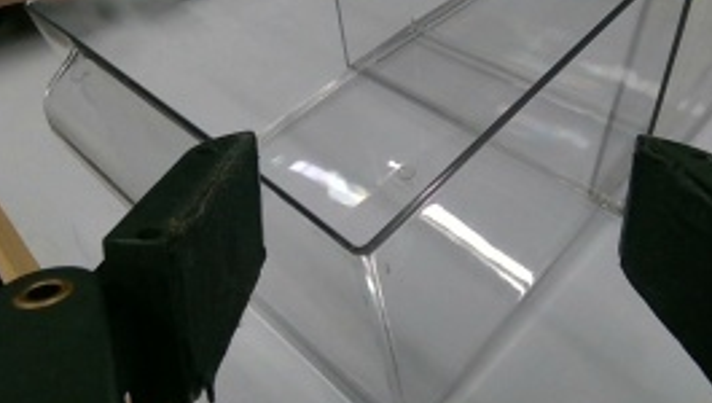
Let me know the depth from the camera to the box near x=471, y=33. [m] roughly 0.28 metres
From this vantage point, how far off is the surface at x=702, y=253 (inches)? roughly 3 inches
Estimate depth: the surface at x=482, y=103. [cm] roughly 27 centimetres
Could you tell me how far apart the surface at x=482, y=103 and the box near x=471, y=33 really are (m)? roughly 0.04 metres
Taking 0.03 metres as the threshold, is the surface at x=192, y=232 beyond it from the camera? yes
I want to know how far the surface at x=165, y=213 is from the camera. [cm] roughly 7 centimetres
